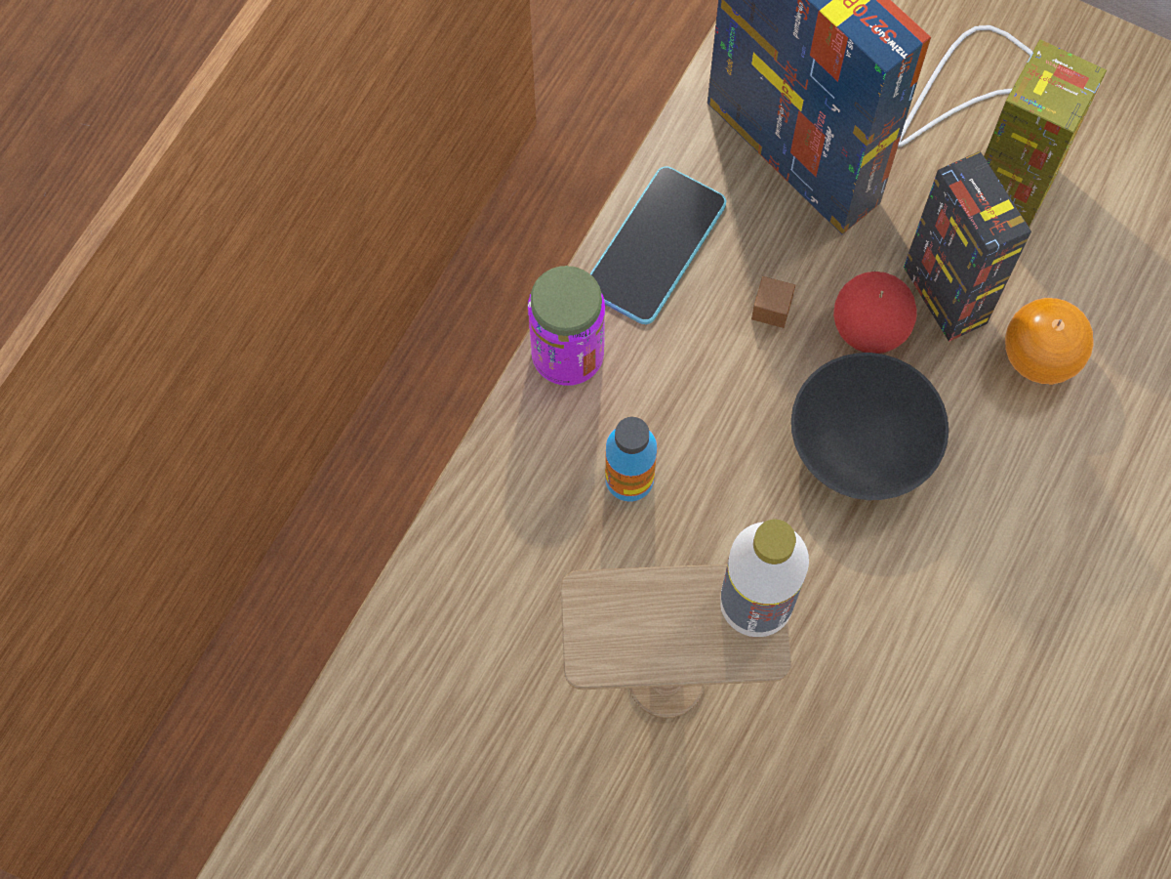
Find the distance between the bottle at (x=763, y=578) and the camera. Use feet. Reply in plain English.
Measured from the camera, the bottle at (x=763, y=578) is 4.6 ft away.
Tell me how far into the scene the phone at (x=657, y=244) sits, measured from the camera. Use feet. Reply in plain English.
The image puts the phone at (x=657, y=244) at a depth of 6.0 ft.
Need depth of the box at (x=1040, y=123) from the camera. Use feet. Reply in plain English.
In camera coordinates, the box at (x=1040, y=123) has a depth of 5.5 ft.
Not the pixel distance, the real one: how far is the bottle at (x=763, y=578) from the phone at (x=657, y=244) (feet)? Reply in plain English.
The distance of the bottle at (x=763, y=578) from the phone at (x=657, y=244) is about 1.8 ft.
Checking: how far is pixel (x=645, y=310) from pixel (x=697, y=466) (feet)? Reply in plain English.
A straight line from pixel (x=645, y=310) to pixel (x=697, y=466) would be 0.5 ft long.
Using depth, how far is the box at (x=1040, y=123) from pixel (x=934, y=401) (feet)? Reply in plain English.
The box at (x=1040, y=123) and pixel (x=934, y=401) are 0.9 ft apart.
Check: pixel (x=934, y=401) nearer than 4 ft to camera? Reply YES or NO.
NO
